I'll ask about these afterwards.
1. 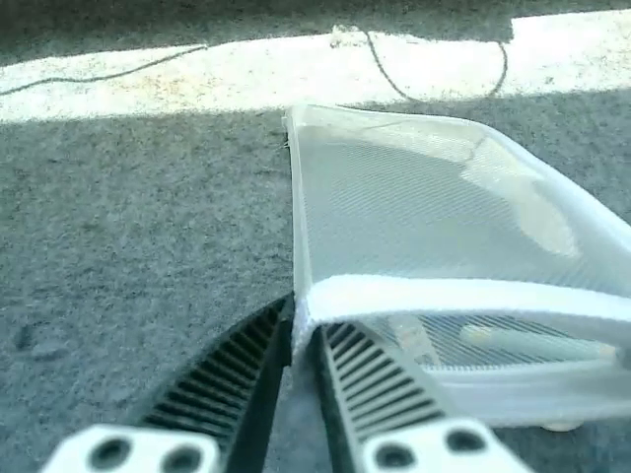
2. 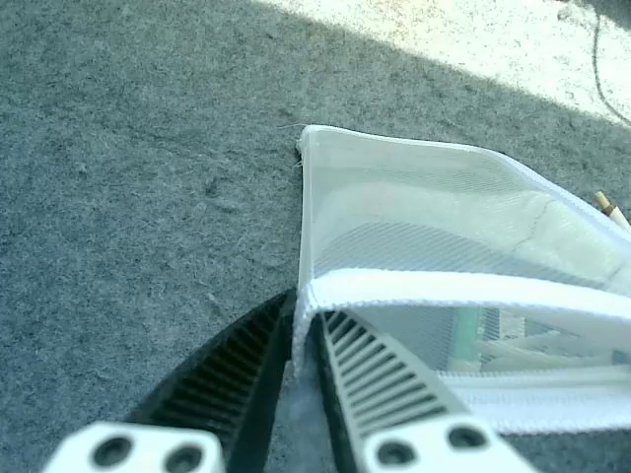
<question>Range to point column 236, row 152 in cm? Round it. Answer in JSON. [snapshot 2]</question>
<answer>{"result_cm": 29}</answer>
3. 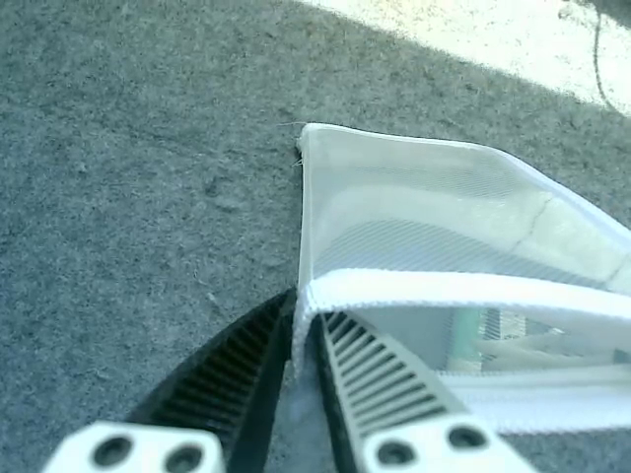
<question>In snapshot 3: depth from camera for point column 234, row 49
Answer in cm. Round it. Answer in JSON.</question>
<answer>{"result_cm": 30}</answer>
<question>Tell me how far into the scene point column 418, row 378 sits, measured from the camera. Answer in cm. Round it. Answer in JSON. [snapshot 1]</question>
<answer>{"result_cm": 9}</answer>
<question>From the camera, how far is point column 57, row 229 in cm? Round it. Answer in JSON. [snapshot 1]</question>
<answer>{"result_cm": 26}</answer>
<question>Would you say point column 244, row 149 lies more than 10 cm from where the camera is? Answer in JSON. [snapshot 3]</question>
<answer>{"result": true}</answer>
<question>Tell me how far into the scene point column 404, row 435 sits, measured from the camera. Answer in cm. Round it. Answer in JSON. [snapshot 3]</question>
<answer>{"result_cm": 7}</answer>
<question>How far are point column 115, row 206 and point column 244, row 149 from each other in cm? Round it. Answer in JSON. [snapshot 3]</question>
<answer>{"result_cm": 9}</answer>
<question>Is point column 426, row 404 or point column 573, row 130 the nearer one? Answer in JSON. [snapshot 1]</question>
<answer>{"result": "point column 426, row 404"}</answer>
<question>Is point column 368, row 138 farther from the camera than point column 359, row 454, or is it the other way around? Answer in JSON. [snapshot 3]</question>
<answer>{"result": "point column 368, row 138"}</answer>
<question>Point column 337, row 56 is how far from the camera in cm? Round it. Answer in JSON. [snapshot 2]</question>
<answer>{"result_cm": 30}</answer>
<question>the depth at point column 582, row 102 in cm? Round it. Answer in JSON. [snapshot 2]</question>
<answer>{"result_cm": 30}</answer>
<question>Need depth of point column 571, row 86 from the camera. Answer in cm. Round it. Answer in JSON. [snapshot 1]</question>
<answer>{"result_cm": 31}</answer>
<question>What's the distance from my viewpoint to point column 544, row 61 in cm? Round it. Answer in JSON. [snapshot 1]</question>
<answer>{"result_cm": 32}</answer>
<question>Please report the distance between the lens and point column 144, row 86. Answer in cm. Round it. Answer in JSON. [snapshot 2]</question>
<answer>{"result_cm": 29}</answer>
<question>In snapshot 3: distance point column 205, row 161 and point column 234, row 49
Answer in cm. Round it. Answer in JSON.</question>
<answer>{"result_cm": 8}</answer>
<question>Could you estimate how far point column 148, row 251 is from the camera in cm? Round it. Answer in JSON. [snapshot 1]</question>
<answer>{"result_cm": 25}</answer>
